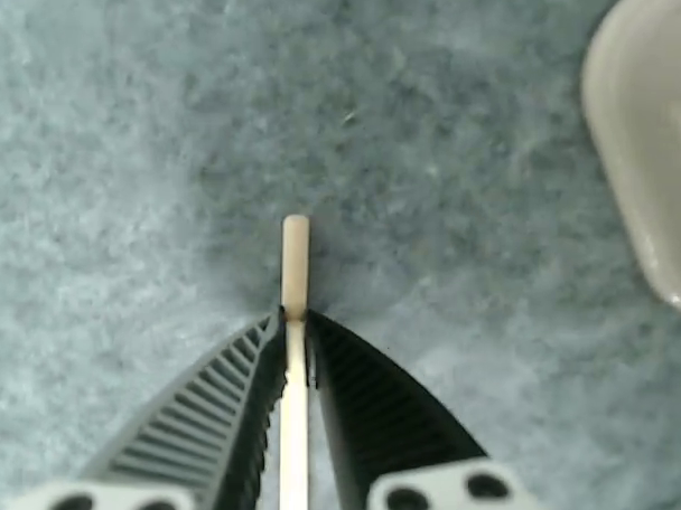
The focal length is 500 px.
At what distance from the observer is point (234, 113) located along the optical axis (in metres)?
0.11

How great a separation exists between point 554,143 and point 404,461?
0.251 feet

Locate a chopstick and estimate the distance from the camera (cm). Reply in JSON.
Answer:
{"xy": [294, 253], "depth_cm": 12.4}

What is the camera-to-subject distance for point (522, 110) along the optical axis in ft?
0.37

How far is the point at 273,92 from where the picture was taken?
0.11 metres

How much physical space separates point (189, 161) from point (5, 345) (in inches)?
2.94

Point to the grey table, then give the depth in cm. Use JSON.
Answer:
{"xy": [109, 125], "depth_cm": 11.6}

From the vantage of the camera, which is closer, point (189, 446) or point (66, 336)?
point (189, 446)

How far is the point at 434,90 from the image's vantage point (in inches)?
4.35

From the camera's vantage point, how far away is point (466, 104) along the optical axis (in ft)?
0.37

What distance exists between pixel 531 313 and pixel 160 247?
94 millimetres

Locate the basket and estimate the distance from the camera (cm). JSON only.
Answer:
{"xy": [649, 160], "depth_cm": 11.6}

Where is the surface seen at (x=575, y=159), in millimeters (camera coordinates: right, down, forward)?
(53, -22, 116)

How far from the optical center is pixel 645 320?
0.13 metres

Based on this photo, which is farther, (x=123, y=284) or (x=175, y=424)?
(x=123, y=284)

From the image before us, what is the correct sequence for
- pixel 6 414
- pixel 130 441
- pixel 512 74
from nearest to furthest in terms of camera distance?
1. pixel 130 441
2. pixel 512 74
3. pixel 6 414

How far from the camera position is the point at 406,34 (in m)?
0.11

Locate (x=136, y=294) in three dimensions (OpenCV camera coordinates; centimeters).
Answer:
(-5.2, 1.0, 12.9)

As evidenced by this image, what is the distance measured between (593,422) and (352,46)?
0.373 feet

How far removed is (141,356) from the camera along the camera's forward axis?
13.4cm
